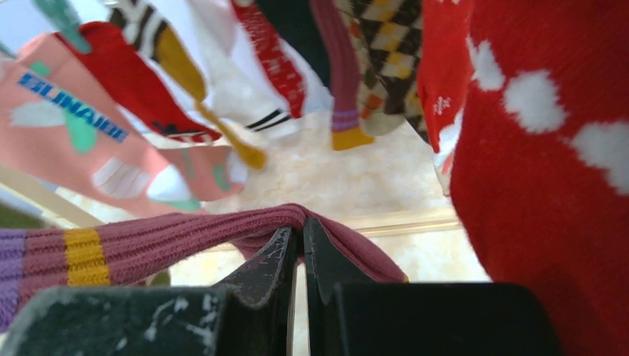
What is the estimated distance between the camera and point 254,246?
5.34 inches

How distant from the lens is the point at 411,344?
30 millimetres

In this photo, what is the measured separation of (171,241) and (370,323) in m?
0.099

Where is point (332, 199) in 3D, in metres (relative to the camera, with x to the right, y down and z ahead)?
(0.027, 0.033, 0.522)

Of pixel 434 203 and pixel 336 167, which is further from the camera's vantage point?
pixel 336 167

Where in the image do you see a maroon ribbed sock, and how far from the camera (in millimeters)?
(176, 241), 118 millimeters

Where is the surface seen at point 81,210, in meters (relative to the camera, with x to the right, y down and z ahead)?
(-0.321, 0.045, 0.458)

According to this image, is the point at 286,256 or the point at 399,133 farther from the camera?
the point at 399,133

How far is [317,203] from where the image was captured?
0.525 m

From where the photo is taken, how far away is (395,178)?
514 mm

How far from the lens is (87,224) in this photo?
1.511 feet

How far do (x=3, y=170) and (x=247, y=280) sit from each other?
0.448 meters

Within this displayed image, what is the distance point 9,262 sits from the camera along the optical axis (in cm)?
9.6

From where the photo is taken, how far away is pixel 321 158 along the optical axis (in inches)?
22.56

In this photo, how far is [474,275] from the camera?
1.335 ft

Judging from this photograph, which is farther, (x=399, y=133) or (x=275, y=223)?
(x=399, y=133)

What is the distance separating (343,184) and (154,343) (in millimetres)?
505

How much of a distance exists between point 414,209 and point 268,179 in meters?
0.247
